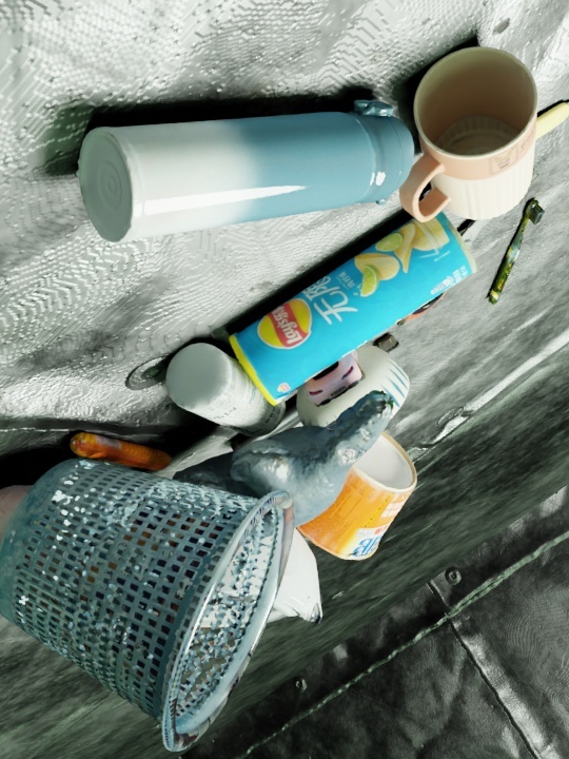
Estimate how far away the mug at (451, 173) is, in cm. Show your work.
Edge pixels: (469, 47), (469, 218)
Actual size parallel to the image plane ≈ 12.3 cm
Size in pixels = 218 - 47 = 171 px
Focal length ≈ 970 px
Distance = focal length * actual size / size in pixels = 970 * 12.3 / 171 = 69.8 cm
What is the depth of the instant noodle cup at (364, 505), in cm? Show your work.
Edge pixels: (405, 450), (319, 548)
Actual size parallel to the image plane ≈ 16.1 cm
Size in pixels = sqrt((405 - 319)^2 + (548 - 450)^2) = 130 px
Distance = focal length * actual size / size in pixels = 970 * 16.1 / 130 = 120.1 cm
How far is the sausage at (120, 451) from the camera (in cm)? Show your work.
Edge pixels: (69, 441), (170, 462)
Actual size parallel to the image plane ≈ 9.6 cm
Size in pixels = sqrt((170 - 69)^2 + (462 - 441)^2) = 103 px
Distance = focal length * actual size / size in pixels = 970 * 9.6 / 103 = 90.4 cm
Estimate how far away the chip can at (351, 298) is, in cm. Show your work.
Edge pixels: (247, 374), (458, 233)
Actual size parallel to the image plane ≈ 21.8 cm
Size in pixels = sqrt((458 - 247)^2 + (374 - 233)^2) = 254 px
Distance = focal length * actual size / size in pixels = 970 * 21.8 / 254 = 83.3 cm
